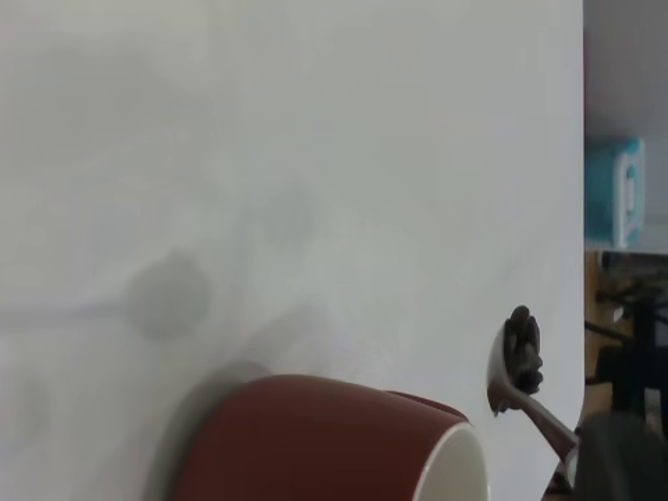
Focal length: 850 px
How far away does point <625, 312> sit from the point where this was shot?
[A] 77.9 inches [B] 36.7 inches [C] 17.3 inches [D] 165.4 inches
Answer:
[D] 165.4 inches
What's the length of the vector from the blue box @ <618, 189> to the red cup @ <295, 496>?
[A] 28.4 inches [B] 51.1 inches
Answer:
[B] 51.1 inches
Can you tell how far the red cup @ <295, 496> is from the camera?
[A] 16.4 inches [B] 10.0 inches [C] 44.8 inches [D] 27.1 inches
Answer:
[B] 10.0 inches
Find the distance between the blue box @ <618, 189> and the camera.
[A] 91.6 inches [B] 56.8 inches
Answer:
[B] 56.8 inches
